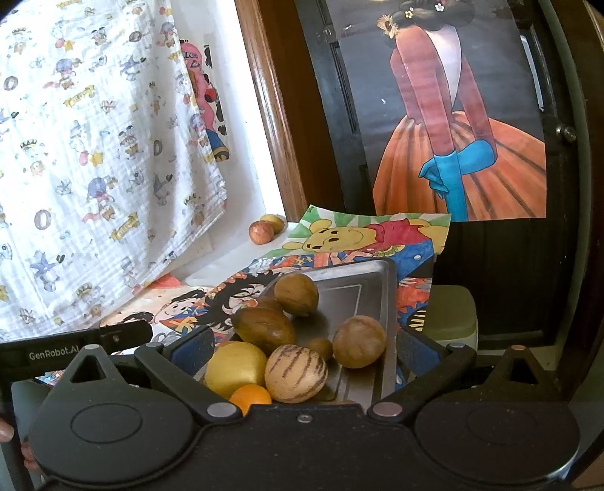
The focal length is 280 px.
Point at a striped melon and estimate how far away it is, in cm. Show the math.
Pixel: (296, 372)
Edges: (265, 367), (325, 383)
Span in pixels = √((325 − 265)² + (383 − 367)²) = 62 px
Physical span ≈ 5.1 cm
Distance from the camera = focal length × physical span ÷ span in pixels = 280 × 5.1 ÷ 62 = 23.0 cm
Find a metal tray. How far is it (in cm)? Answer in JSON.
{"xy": [351, 298], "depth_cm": 36.1}
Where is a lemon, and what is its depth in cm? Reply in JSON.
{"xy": [236, 366], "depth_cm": 22.6}
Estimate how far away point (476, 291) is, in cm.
85.3
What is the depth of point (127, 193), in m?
0.447
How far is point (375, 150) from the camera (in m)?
0.807
